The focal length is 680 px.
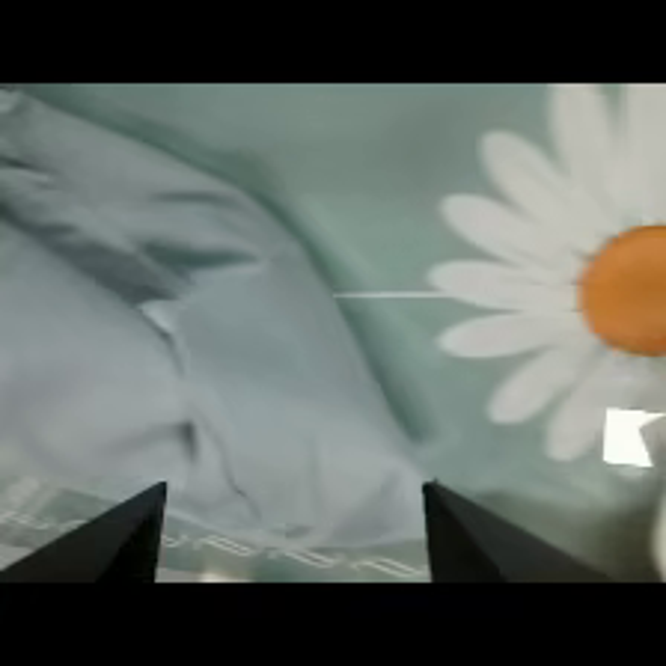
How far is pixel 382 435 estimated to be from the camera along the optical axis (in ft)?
0.76

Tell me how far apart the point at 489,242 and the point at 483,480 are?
0.276ft

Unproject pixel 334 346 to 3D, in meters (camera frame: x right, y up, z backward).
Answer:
(0.015, 0.008, -0.224)

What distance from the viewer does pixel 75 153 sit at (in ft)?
0.72

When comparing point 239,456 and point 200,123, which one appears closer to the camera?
point 200,123

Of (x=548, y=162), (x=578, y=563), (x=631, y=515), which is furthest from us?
(x=631, y=515)

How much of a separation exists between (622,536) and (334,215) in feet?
0.47

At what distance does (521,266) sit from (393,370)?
5.2 centimetres

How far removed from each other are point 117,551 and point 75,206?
0.13 metres

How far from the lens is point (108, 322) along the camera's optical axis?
0.24 meters

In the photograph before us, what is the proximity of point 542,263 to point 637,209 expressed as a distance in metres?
0.03

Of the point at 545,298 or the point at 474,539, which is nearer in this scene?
the point at 474,539

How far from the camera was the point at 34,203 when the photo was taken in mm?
233

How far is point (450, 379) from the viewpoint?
0.22 m

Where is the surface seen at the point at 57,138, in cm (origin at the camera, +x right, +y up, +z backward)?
(-7.4, 7.5, -21.8)

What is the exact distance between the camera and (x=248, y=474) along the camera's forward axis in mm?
251

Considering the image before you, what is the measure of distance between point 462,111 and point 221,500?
0.522ft

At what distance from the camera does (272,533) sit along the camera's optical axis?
26.5 cm

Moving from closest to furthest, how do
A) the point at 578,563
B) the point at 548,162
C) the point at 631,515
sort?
1. the point at 578,563
2. the point at 548,162
3. the point at 631,515

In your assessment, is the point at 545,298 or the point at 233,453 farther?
the point at 233,453

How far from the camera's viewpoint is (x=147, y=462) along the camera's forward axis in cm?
25.7

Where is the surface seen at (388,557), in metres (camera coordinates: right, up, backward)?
(0.038, -0.072, -0.264)

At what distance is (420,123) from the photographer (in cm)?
18.5
